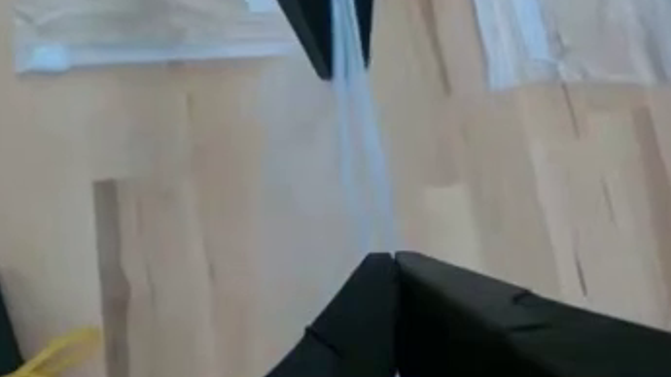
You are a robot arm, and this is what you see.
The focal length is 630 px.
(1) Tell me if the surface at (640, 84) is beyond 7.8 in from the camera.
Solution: Yes.
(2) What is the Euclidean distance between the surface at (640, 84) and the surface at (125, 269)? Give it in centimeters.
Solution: approx 30 cm
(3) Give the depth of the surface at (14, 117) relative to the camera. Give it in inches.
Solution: Depth: 10 in.
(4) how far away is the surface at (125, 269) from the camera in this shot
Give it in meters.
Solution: Approximately 0.26 m.
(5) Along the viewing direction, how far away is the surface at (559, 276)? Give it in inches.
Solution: The camera is 13 in from the surface at (559, 276).
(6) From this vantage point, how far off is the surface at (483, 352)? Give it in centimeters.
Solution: The depth is 7 cm.
